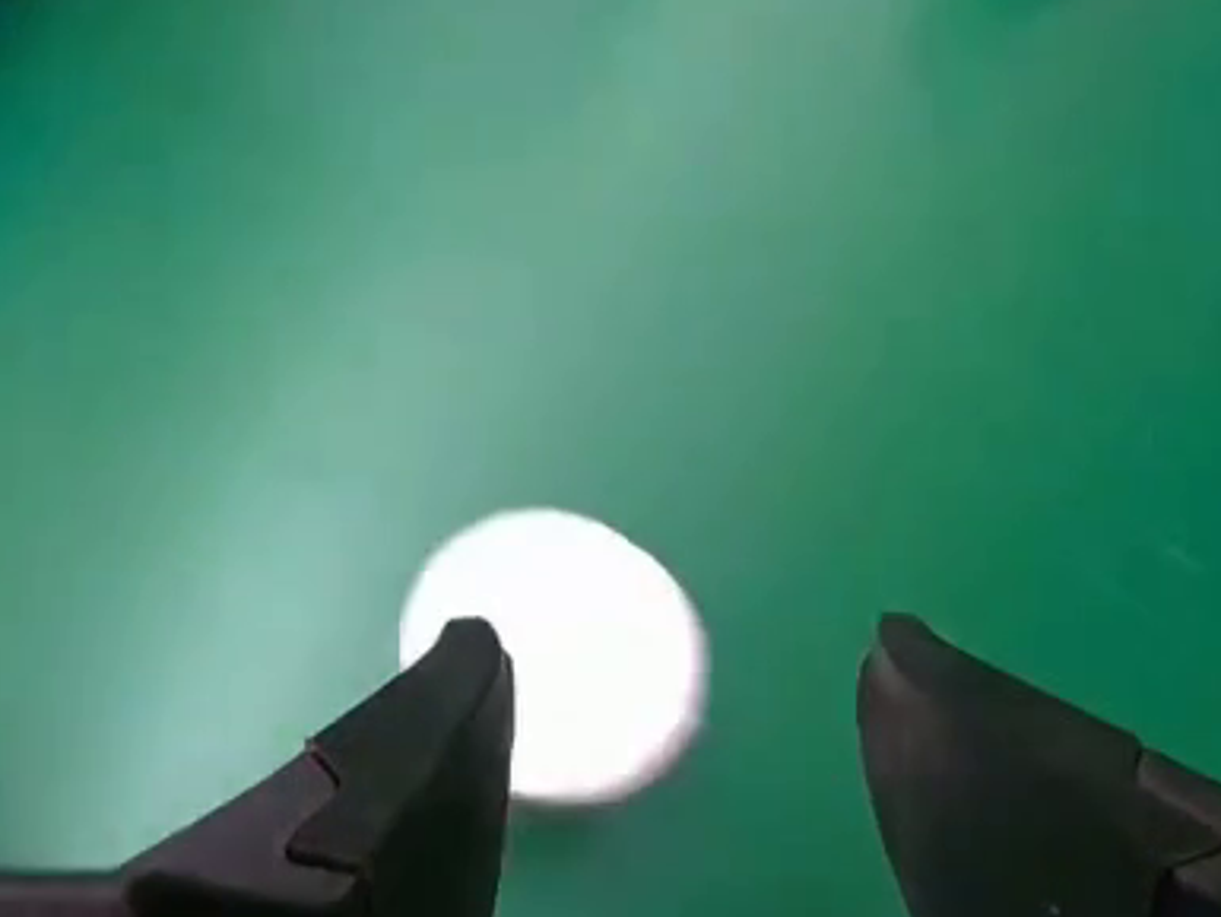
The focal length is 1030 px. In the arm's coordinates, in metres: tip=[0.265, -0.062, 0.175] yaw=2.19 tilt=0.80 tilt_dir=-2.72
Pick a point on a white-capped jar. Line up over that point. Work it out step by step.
White-capped jar: pixel (553, 658)
Where the gripper would land: (574, 771)
Gap right in the image ≈ -0.004 m
Gap up in the image ≈ 0.019 m
Image right, in the arm's axes = (cos(yaw), sin(yaw)) = (cos(2.19), sin(2.19)) = (-0.580, 0.814)
Image up, in the arm's axes = (-sin(yaw), cos(yaw)) = (-0.814, -0.580)
Move = gap right · image right + gap up · image up = -0.004 · (-0.580, 0.814) + 0.019 · (-0.814, -0.580) = (-0.013, -0.014) m
New position = tip + move = (0.265, -0.062) + (-0.013, -0.014) = (0.252, -0.076) m
Length of the move = √((-0.013)² + (-0.014)²) = 0.019 m
Lined up before moving (within 0.02 m)? 0.019 < 0.02, so yes
